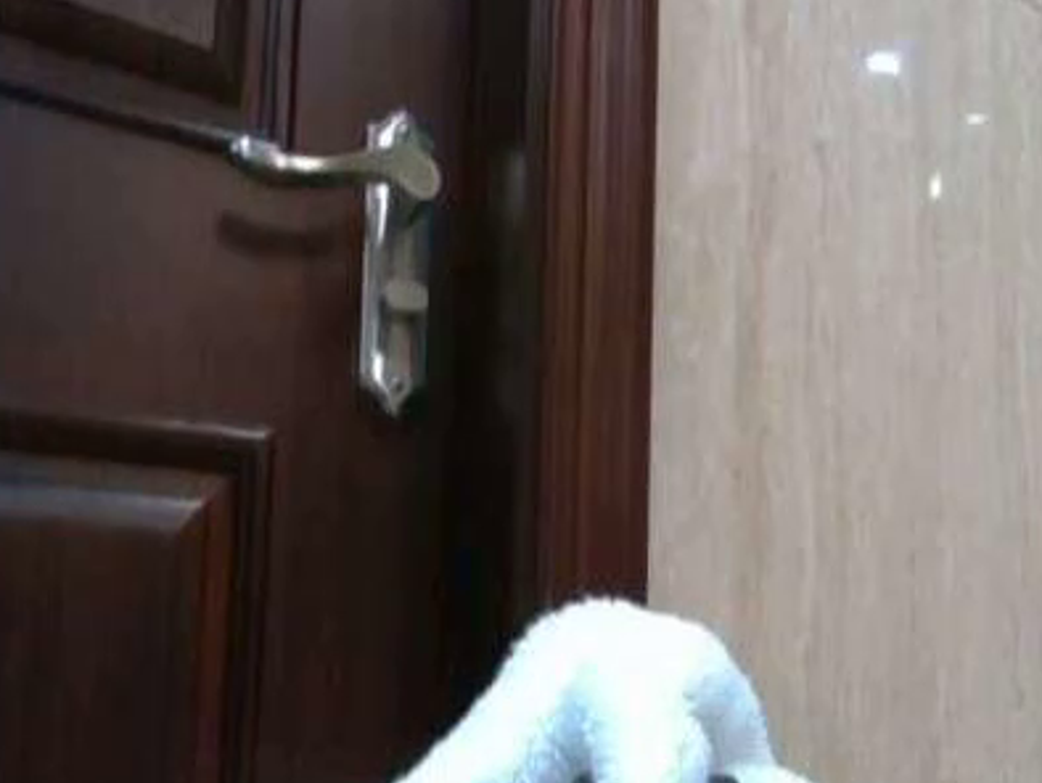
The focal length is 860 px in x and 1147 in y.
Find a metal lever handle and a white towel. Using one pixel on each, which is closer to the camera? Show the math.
Metal lever handle: pixel (400, 167), depth ≈ 51.1 cm
White towel: pixel (630, 697), depth ≈ 20.5 cm
Compare the depths: 20.5 < 51.1
Closer to the camera: white towel
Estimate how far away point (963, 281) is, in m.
0.662
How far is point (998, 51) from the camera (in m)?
0.705
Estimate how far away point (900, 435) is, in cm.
61.8
